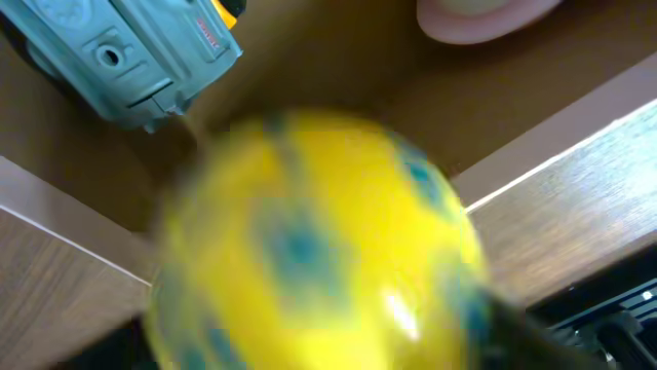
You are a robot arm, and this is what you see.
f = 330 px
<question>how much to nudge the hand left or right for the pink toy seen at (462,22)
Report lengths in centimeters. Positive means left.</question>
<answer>-4.9</answer>
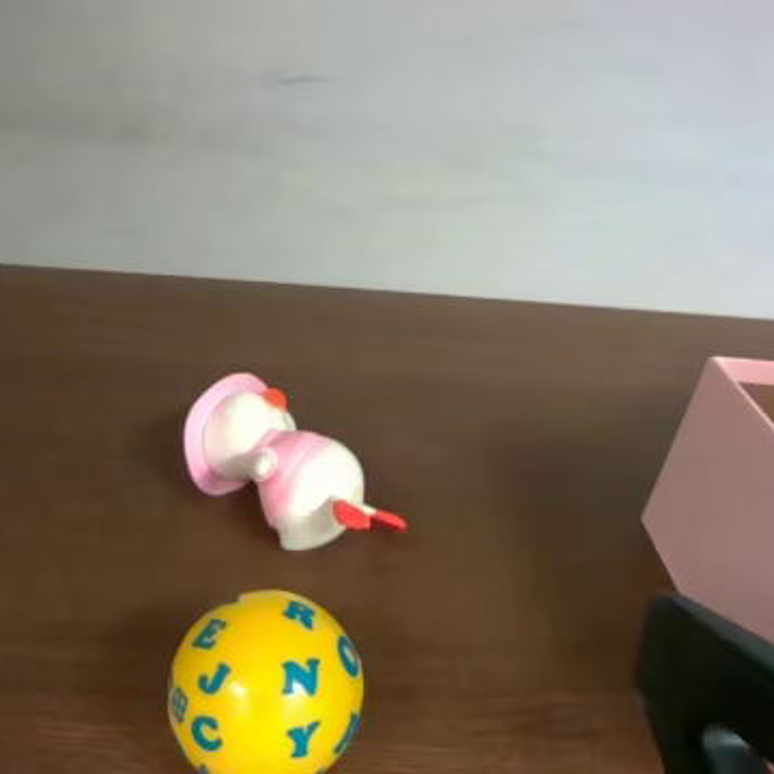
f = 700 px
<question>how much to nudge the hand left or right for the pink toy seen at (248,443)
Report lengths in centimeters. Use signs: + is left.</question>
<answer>3.3</answer>
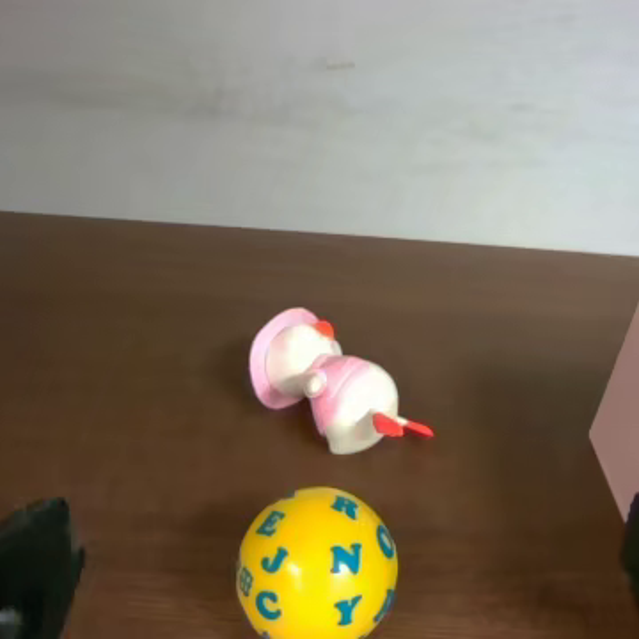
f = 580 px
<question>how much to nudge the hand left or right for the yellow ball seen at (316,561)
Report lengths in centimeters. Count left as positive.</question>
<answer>1.5</answer>
